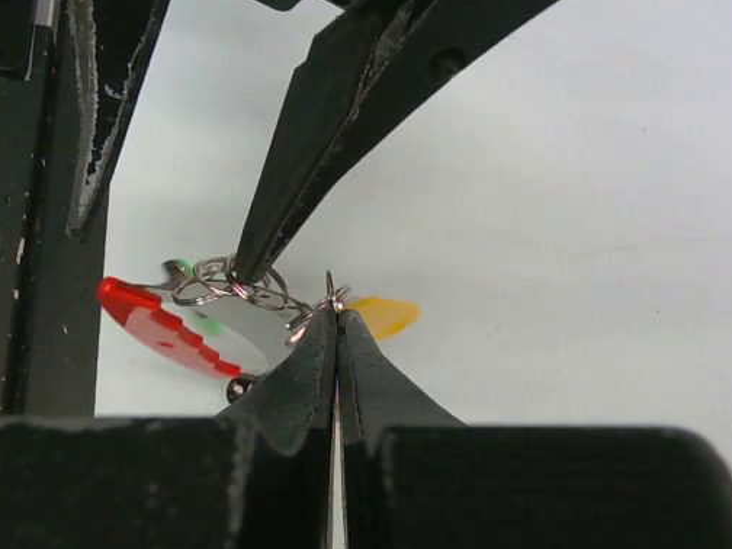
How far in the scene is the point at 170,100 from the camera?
0.363 metres

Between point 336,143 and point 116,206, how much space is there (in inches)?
9.30

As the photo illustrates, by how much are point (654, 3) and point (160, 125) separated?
0.530 m

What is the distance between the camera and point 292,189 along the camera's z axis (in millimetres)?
149

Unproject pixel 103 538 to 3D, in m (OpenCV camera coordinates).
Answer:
(-0.014, 0.014, 0.030)

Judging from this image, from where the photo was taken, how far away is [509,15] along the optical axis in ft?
0.380

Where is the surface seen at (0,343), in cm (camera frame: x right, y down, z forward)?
(-18.7, 3.5, 28.3)

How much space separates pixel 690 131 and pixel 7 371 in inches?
23.19

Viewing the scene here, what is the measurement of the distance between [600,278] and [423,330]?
0.539 feet

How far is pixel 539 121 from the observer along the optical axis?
0.479 meters

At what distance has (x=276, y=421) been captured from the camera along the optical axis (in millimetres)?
77

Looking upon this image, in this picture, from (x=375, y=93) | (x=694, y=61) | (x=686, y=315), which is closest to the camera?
(x=375, y=93)

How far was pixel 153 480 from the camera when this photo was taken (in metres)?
0.032

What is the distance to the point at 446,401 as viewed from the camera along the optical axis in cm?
36.8

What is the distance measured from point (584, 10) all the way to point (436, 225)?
30.8cm

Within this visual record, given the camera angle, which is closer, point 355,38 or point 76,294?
point 355,38

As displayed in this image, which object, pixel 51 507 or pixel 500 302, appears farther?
pixel 500 302

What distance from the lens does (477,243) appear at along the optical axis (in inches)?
16.39

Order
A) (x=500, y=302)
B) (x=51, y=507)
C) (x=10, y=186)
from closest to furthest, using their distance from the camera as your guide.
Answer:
(x=51, y=507) → (x=10, y=186) → (x=500, y=302)

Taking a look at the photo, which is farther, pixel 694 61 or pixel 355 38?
pixel 694 61

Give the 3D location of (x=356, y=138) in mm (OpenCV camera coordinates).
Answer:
(-2, -34, 140)

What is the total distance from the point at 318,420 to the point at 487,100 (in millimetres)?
432

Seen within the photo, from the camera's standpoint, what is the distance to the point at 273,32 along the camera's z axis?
1.342ft
